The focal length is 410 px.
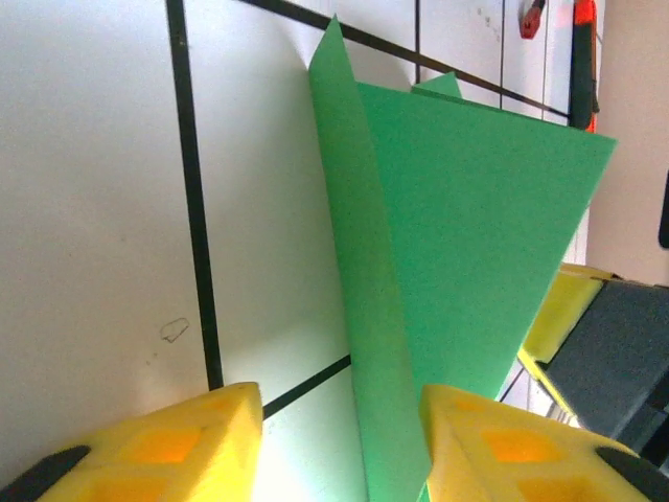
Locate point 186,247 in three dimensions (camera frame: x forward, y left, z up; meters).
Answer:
(0.085, 0.030, 0.001)

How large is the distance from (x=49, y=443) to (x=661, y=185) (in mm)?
685

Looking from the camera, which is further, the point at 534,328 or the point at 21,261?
the point at 534,328

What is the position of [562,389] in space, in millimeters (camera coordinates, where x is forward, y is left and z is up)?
(139, -78, -46)

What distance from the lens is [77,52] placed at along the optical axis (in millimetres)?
67

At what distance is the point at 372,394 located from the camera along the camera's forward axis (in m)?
0.120

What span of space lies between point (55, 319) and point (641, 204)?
0.679 m

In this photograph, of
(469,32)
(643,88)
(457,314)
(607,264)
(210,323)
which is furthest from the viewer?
(607,264)

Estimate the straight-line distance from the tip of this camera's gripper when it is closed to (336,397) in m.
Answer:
0.039

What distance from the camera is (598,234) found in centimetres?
59.1

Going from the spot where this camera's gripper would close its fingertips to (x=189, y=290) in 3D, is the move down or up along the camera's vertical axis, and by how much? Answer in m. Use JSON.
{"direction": "up", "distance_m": 0.026}

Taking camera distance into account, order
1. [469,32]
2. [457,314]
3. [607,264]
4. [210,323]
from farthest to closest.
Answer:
1. [607,264]
2. [469,32]
3. [457,314]
4. [210,323]

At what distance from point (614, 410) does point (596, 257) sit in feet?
1.802

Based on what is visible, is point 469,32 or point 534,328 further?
point 469,32

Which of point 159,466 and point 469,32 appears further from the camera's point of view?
point 469,32

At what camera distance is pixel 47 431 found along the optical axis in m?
0.068

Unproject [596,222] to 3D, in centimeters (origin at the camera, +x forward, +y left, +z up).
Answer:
(59.0, -37.9, 4.5)

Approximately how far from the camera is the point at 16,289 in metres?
0.063

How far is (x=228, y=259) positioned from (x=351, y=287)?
3.9 cm

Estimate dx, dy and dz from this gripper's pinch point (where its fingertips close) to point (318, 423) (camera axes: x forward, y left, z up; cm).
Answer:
(3.2, 0.6, -1.7)

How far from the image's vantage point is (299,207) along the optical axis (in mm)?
110

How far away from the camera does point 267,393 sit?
10.7 centimetres

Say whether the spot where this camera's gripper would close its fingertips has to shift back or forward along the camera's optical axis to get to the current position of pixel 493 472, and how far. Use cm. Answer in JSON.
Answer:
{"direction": "back", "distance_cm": 3.5}

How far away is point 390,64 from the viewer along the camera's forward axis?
13.9 centimetres

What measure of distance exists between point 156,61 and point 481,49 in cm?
17.5

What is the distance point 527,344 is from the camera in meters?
0.144

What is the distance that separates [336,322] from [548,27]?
296mm
